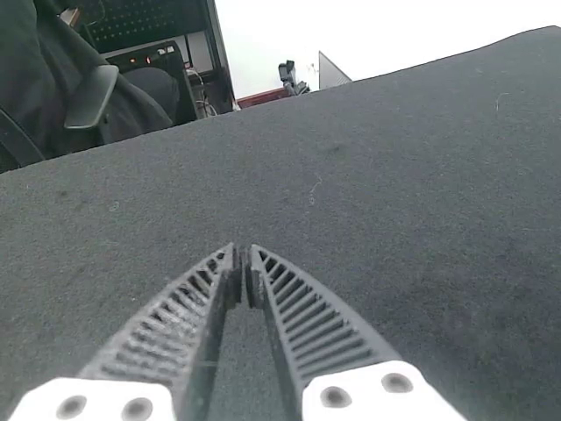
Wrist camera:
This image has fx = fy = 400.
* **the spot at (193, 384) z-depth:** 90 mm
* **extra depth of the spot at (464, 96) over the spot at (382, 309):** 156 mm
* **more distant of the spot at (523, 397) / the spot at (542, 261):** The spot at (542, 261)
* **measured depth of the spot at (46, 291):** 282 mm
